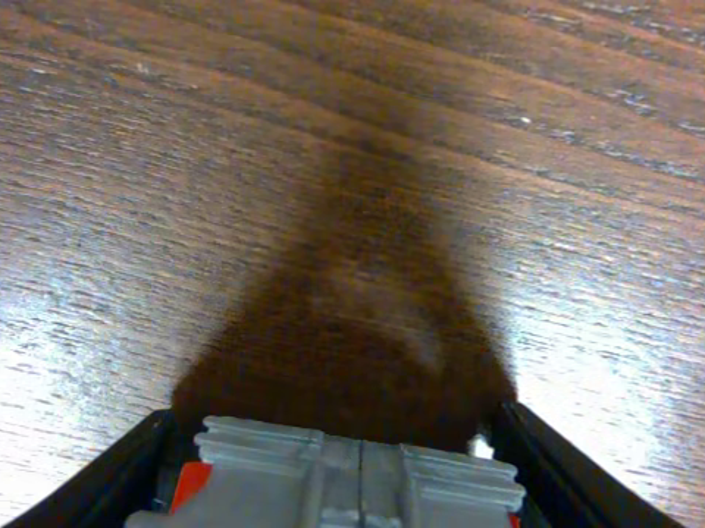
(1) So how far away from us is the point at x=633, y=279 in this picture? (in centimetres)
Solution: That's 8.7 cm.
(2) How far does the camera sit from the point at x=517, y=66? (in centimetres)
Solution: Approximately 7.4 cm.
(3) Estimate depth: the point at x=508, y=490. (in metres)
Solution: I'd estimate 0.076 m.
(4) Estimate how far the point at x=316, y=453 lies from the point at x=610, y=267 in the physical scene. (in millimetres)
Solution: Estimated: 61 mm.
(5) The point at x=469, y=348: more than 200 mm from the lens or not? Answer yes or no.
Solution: No
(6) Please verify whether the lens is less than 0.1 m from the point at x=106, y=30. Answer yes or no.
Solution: Yes
